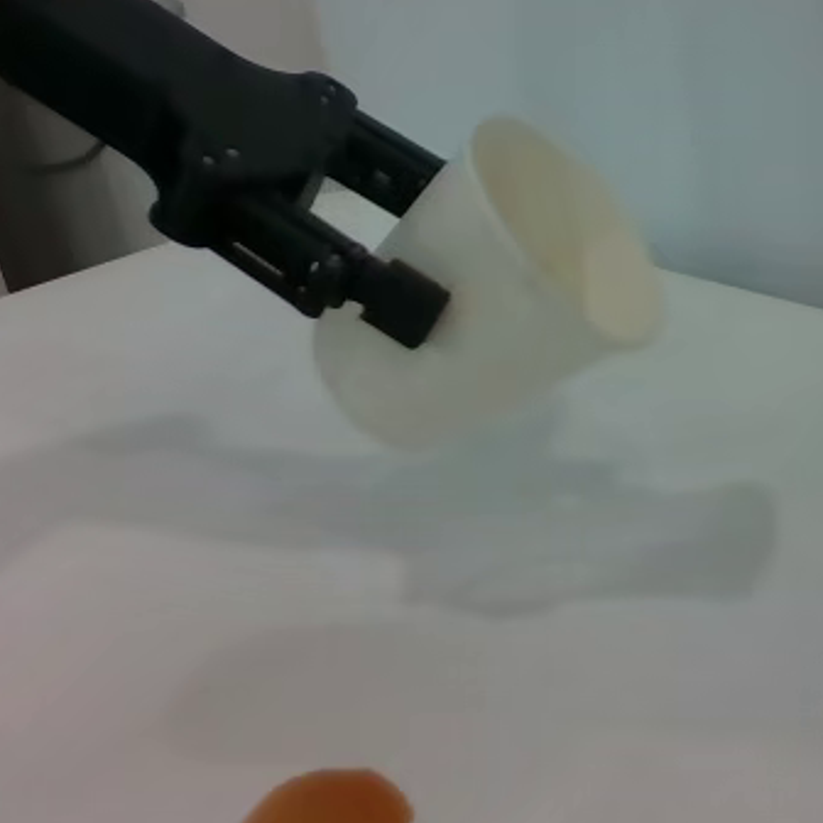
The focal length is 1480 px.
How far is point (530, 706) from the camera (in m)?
0.404
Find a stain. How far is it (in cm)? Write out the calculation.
Location: (326, 819)
Endpoints: (246, 819), (412, 819)
Size in pixels = 412 - 246 = 166 px
True size ~ 4.4 cm
Distance = focal length * true size / size in pixels = 1480 * 4.4 / 166 = 39.2 cm
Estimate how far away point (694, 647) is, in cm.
41.8
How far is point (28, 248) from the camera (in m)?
1.793
